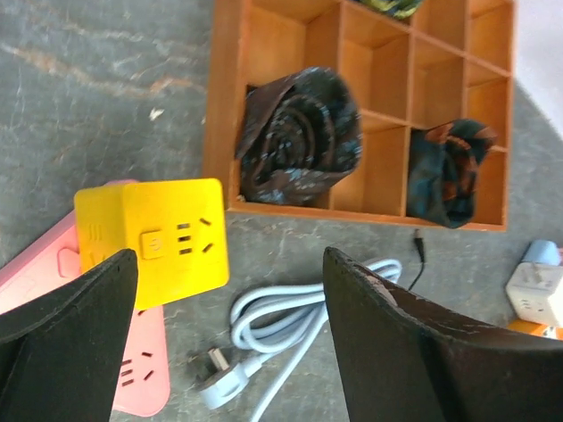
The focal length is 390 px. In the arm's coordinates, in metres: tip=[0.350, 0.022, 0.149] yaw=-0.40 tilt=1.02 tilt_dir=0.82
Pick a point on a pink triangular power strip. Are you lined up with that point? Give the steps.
Pink triangular power strip: pixel (45, 268)
Going straight down, the gripper lands at: (183, 250)
Offset right in the picture ~ -0.060 m
Offset up in the picture ~ -0.010 m
Picture right, in the arm's axes = (cos(yaw), sin(yaw)) = (cos(-0.40), sin(-0.40)) = (0.921, -0.389)
Picture up, in the arm's axes = (-sin(yaw), cos(yaw)) = (0.389, 0.921)
Move = offset right * picture right + offset up * picture up = -0.060 * (0.921, -0.389) + (-0.010) * (0.389, 0.921) = (-0.059, 0.014) m
Goal = tip + move = (0.350, 0.022) + (-0.059, 0.014) = (0.291, 0.036) m
Length of the move = sqrt((-0.059)**2 + 0.014**2) = 0.061 m
Lined up (within 0.02 m)? 0.061 >= 0.02, so no
